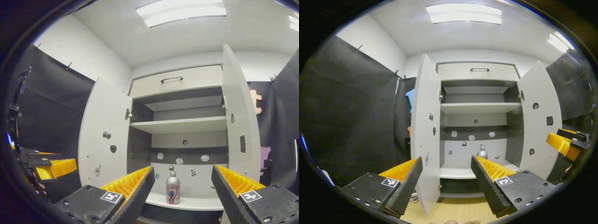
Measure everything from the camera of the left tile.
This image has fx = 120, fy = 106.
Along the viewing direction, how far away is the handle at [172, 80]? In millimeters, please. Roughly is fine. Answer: Close to 605 mm.
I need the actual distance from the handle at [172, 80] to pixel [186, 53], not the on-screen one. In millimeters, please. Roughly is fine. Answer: About 2051 mm.
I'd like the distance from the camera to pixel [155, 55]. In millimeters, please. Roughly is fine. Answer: About 2340 mm.
